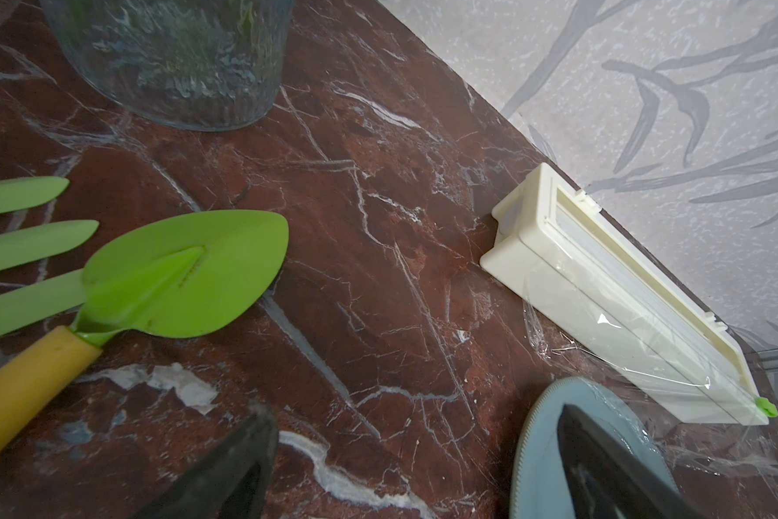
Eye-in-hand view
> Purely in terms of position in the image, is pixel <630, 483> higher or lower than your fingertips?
lower
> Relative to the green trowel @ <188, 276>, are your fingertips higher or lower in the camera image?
lower
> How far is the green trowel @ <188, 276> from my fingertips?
5 inches
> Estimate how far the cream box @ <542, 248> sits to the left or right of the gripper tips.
4 inches to the right
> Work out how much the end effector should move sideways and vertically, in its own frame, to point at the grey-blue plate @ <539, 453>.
4 inches to the right, then 5 inches down
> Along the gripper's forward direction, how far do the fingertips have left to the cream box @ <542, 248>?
6 inches
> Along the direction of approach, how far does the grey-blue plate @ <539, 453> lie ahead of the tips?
3 inches
